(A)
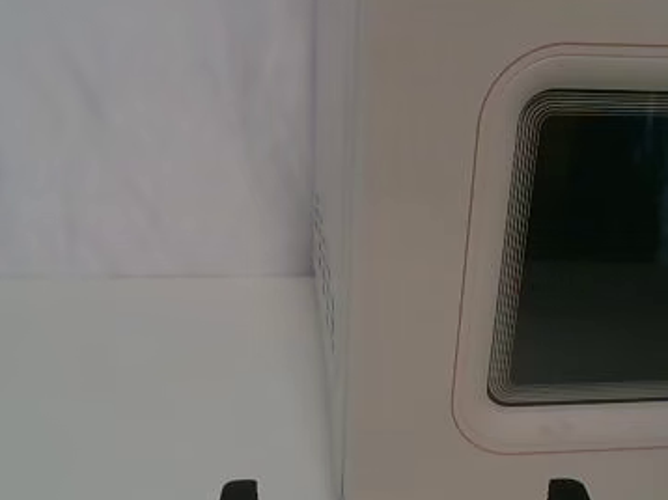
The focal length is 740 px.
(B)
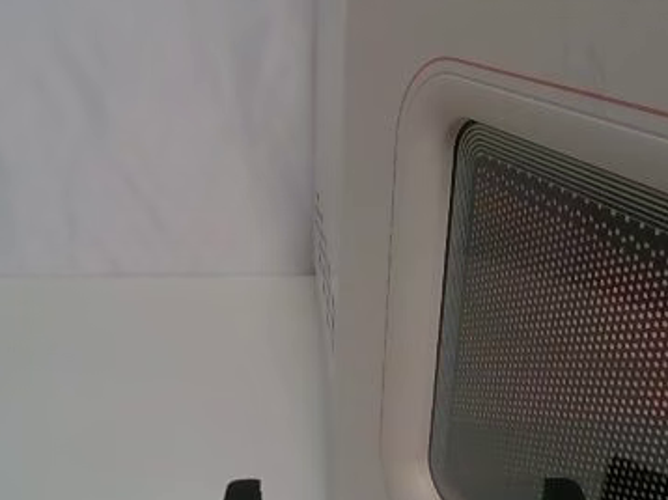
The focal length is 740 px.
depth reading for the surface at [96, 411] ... 39.7 cm
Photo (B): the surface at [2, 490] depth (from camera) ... 33.7 cm
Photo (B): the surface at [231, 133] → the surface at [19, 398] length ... 22.8 cm
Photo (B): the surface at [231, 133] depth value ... 53.2 cm
